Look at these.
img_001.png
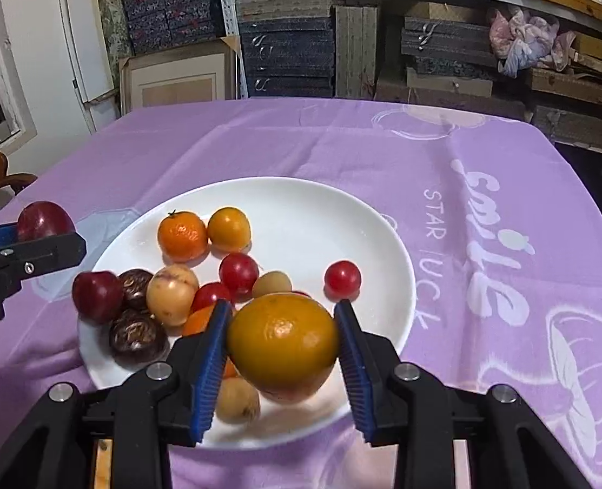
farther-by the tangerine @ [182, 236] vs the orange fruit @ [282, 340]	16.6 cm.
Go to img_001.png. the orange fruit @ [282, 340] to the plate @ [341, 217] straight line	20.6 cm.
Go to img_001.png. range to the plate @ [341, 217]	29.4 cm.
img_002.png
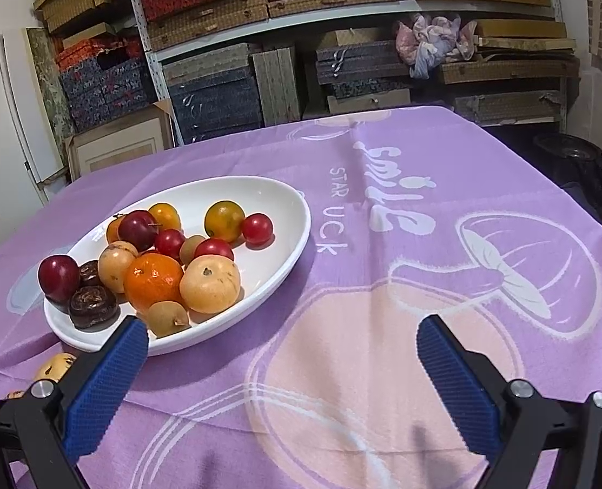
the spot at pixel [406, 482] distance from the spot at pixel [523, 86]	153.9 cm.
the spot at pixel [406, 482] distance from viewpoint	12.0 cm.
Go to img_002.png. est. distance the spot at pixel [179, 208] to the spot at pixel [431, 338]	33.1 cm.
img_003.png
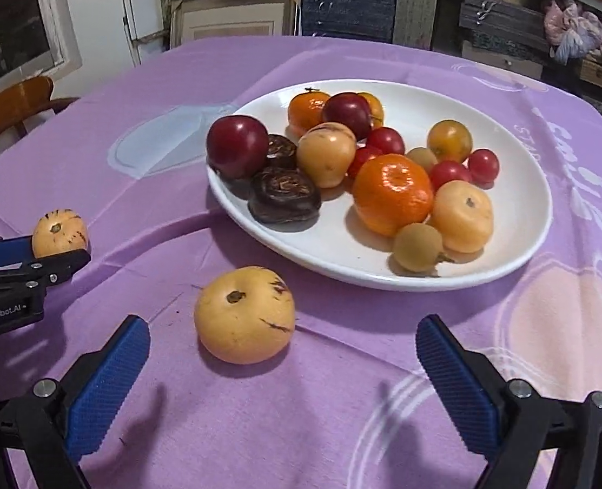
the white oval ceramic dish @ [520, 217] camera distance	19.1 cm.
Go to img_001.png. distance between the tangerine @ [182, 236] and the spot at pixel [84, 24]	153.1 cm.
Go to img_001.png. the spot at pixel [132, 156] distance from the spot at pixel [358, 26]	101.9 cm.
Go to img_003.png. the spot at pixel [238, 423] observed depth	13.2 cm.
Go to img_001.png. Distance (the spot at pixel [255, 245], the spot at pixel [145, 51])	159.0 cm.
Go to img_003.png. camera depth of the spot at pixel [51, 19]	81.4 cm.
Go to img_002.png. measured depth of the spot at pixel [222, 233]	28.6 cm.
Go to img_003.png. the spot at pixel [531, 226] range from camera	17.2 cm.
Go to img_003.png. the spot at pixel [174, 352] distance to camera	15.5 cm.
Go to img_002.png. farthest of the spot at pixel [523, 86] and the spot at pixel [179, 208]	The spot at pixel [523, 86].
